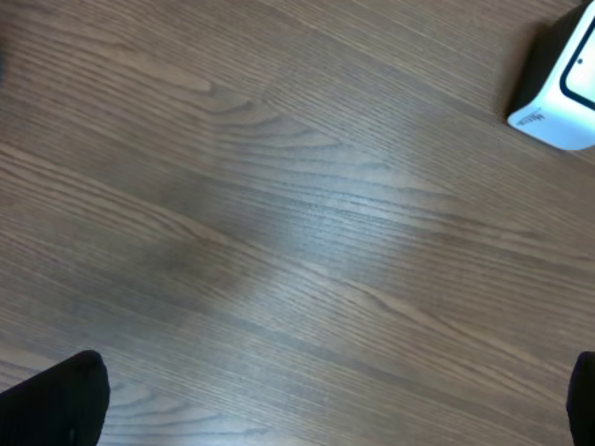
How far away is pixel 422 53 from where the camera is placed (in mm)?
430

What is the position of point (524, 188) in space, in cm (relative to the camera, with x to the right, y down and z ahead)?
(24.0, -3.7, 44.7)

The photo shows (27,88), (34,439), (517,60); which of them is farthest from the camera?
(517,60)

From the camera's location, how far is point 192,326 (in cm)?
41.5

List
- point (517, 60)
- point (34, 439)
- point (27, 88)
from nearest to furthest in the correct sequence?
1. point (34, 439)
2. point (27, 88)
3. point (517, 60)

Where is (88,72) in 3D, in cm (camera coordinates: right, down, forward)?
(-18.3, -13.2, 39.8)

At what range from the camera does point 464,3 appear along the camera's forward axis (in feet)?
1.421

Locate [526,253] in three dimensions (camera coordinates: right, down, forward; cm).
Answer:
(24.5, 3.3, 45.0)

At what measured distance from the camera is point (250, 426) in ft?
1.393

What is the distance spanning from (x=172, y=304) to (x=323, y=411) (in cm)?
18.0

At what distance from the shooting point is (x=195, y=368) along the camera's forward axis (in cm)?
41.7

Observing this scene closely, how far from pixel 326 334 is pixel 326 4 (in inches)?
12.55

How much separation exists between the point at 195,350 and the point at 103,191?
16.7cm

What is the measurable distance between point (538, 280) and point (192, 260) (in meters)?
0.359

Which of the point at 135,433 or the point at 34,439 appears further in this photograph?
the point at 135,433

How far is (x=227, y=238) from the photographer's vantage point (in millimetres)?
416

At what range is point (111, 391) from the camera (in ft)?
1.346

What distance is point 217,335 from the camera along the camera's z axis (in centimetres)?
41.8

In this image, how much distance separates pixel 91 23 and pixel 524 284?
48.9 cm

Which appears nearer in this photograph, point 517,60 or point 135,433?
point 135,433

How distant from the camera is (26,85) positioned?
0.393 meters

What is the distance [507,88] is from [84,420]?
47.3cm
